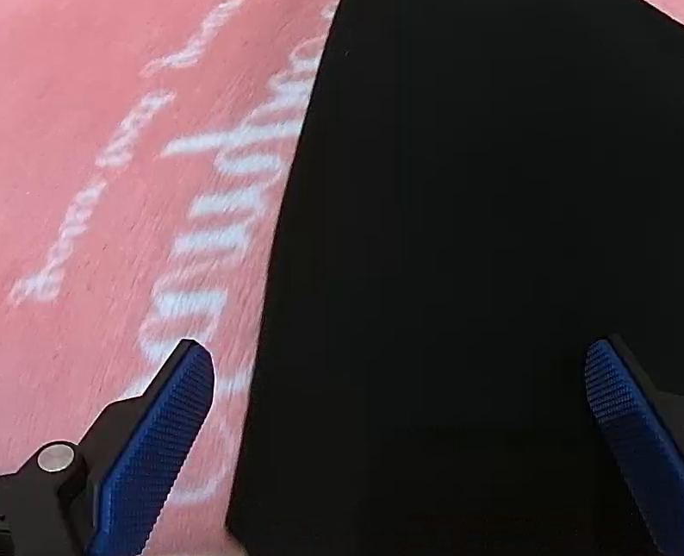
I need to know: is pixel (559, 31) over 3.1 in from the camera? yes
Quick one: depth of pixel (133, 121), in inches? about 7.8 in
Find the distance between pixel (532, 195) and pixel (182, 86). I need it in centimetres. about 14.9 cm
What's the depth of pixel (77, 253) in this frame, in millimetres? about 180 mm
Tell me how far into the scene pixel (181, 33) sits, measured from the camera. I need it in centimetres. about 21.8 cm
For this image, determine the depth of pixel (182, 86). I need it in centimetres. about 20.4 cm
